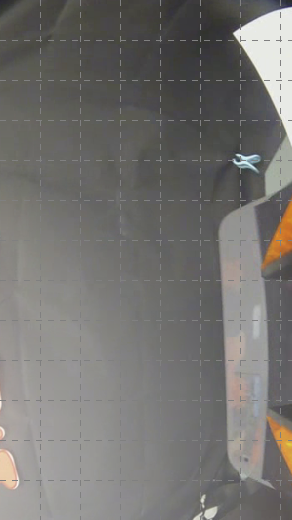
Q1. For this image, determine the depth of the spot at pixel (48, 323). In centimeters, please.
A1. About 63.8 cm.

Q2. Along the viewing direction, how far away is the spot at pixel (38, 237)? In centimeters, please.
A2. About 66.9 cm.

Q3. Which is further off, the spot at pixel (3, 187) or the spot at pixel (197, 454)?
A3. The spot at pixel (197, 454).

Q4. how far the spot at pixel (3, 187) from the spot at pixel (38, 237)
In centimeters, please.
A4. About 20.8 cm.

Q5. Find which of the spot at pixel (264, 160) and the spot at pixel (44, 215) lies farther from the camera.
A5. The spot at pixel (264, 160).

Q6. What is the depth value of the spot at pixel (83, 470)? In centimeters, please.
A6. About 57.0 cm.

